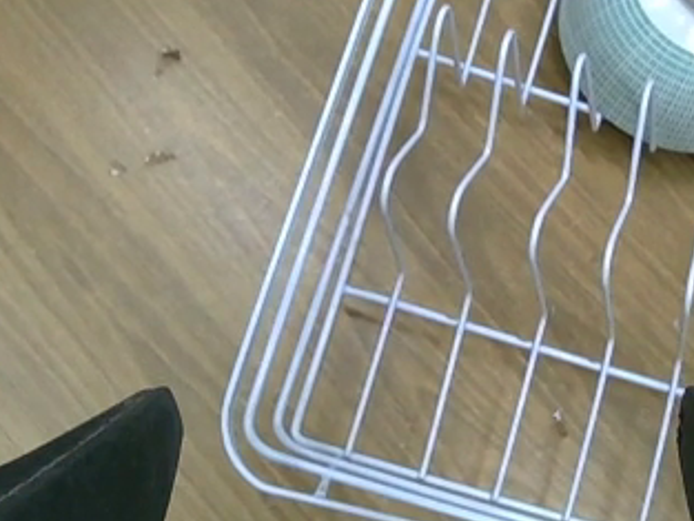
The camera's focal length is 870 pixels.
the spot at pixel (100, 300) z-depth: 36 cm
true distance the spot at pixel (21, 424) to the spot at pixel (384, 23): 23 cm
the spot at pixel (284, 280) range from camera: 37 cm
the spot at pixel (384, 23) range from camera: 40 cm
